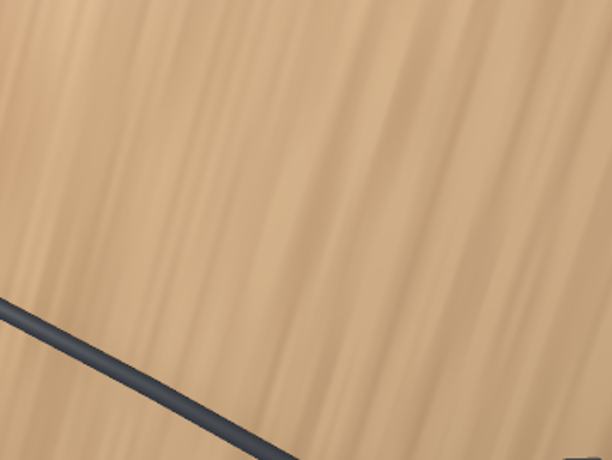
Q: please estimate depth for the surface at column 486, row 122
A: 11.1cm
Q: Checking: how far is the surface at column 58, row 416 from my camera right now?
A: 12.7cm
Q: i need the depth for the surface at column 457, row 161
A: 11.2cm
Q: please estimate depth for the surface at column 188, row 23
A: 11.6cm
